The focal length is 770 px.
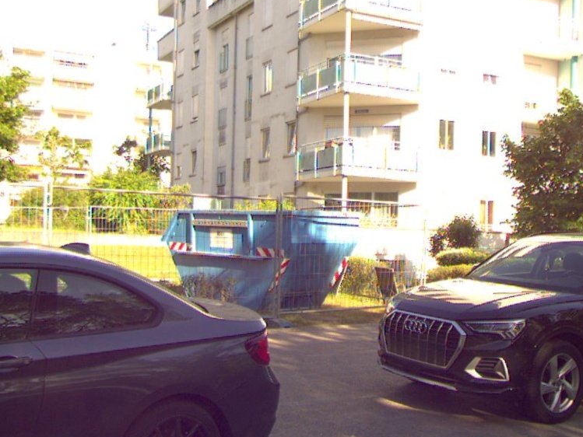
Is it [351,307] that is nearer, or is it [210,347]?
[210,347]

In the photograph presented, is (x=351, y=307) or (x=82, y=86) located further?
(x=82, y=86)

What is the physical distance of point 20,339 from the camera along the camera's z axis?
3.84 meters

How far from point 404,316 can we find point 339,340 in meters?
3.13

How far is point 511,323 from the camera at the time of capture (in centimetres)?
641

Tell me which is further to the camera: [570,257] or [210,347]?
[570,257]

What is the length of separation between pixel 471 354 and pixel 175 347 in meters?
3.10

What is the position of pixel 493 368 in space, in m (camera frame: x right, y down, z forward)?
(1.69, 1.21, 6.44)

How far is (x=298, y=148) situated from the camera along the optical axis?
2887 cm

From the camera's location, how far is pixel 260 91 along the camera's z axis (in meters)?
33.0

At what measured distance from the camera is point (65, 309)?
17.1ft

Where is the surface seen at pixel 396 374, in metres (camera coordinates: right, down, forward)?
(1.01, 1.44, 7.38)

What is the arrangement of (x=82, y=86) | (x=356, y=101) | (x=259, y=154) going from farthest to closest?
(x=82, y=86)
(x=259, y=154)
(x=356, y=101)

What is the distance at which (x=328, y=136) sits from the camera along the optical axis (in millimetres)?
27176

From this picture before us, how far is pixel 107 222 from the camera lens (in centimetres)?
3503

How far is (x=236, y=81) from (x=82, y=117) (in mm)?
44587

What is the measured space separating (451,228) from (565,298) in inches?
662

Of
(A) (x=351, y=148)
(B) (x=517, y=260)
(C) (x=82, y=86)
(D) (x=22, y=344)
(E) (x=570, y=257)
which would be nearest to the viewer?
(D) (x=22, y=344)

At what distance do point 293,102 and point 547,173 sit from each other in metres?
13.2

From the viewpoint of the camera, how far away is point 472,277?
7.41 meters

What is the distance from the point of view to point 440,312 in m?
6.76

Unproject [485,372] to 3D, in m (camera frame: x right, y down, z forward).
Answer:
(1.60, 1.23, 6.35)

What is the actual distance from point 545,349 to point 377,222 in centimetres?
1987
